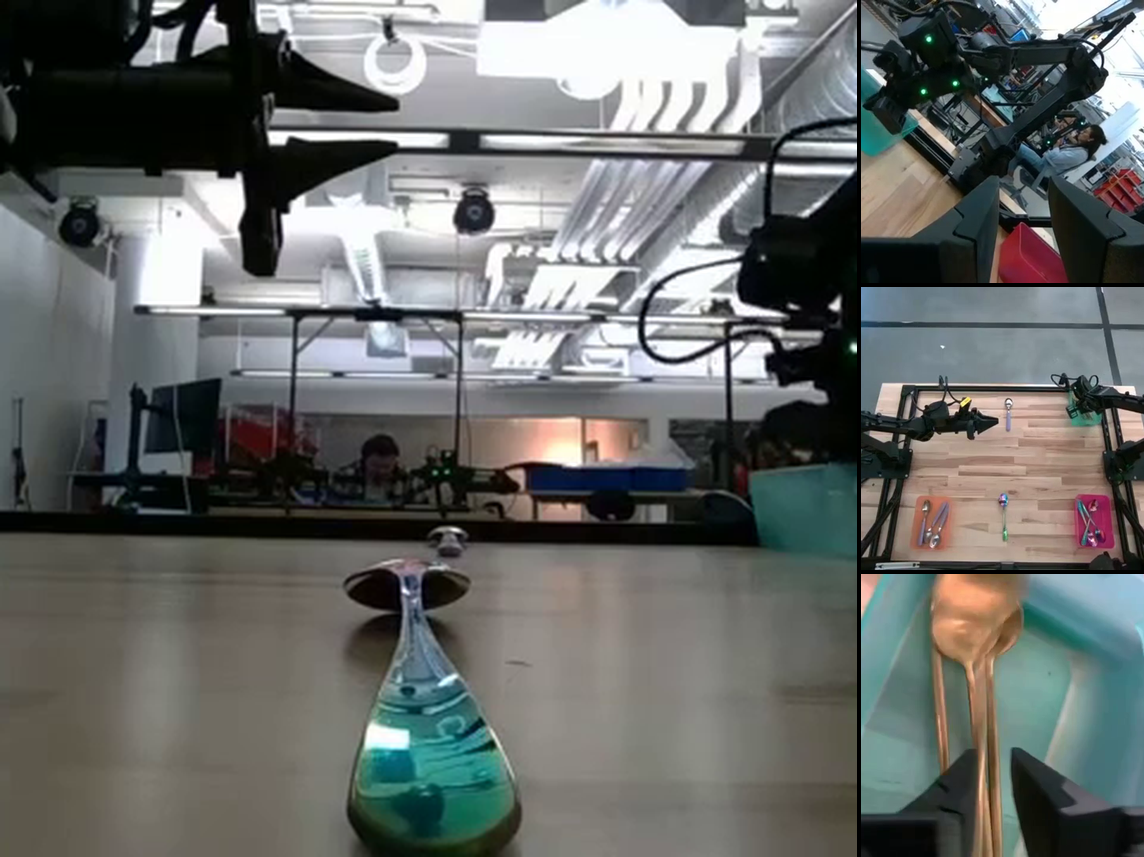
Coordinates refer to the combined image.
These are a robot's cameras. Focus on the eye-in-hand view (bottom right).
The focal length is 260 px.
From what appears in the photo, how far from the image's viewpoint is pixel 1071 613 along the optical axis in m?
0.17

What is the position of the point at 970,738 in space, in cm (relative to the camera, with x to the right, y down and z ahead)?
(-1.9, 1.3, 14.8)

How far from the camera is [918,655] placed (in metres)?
0.14

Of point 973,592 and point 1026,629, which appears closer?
point 973,592

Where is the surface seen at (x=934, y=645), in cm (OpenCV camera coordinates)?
(-3.8, -3.9, 14.1)

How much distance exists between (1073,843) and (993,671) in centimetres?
11.3

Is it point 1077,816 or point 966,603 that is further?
point 966,603

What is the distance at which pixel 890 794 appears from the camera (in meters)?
0.13

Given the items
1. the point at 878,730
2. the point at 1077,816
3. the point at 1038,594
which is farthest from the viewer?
the point at 1038,594

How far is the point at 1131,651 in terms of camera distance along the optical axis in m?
0.18

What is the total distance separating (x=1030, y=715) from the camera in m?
0.17

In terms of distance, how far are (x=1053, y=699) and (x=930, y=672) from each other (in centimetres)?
8.1

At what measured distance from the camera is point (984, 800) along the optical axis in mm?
135

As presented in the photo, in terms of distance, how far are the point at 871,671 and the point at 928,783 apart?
0.07 meters

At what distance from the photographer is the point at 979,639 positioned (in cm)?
14.3

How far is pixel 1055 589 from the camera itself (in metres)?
0.16

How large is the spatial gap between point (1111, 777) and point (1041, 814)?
4.48 inches
